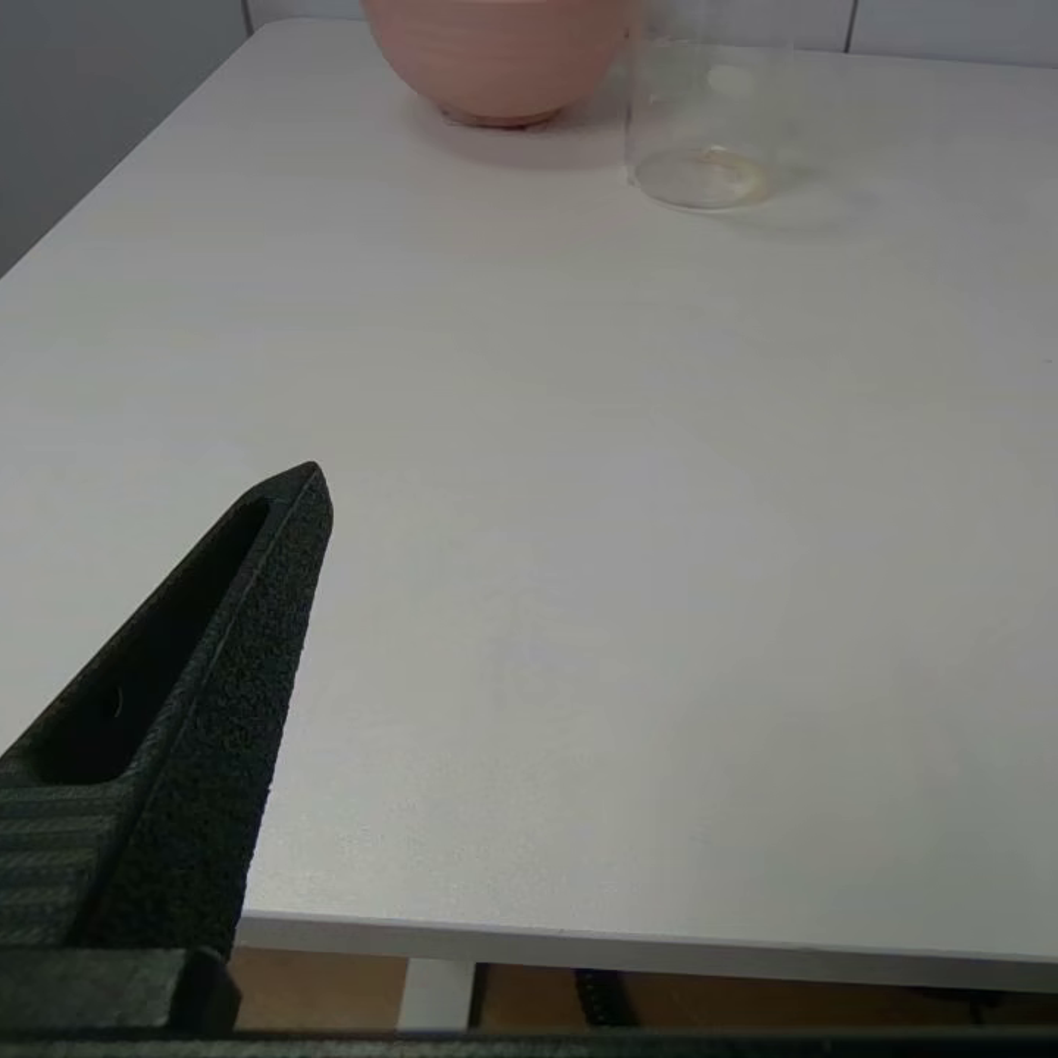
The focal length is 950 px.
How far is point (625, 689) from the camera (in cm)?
25.2
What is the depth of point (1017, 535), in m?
0.302
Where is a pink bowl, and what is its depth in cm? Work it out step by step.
Location: (506, 60)
Edges: (390, 63), (612, 63)
Apparent size = 612 − 390 = 222 px
Real size ≈ 11.2 cm
Depth = focal length × real size / apparent size = 950 × 11.2 / 222 = 47.9 cm
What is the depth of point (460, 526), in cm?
29.4
